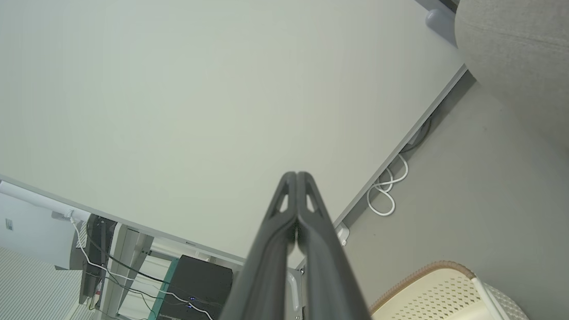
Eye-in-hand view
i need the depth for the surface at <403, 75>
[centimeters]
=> Approximately 62.4 centimeters.
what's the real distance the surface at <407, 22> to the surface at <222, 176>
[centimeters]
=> Approximately 63.2 centimeters.
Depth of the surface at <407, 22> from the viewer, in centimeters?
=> Approximately 56.4 centimeters.
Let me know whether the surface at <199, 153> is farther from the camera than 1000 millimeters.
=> No.
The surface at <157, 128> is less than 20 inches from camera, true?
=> No.
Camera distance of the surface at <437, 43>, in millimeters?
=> Approximately 585 millimeters.
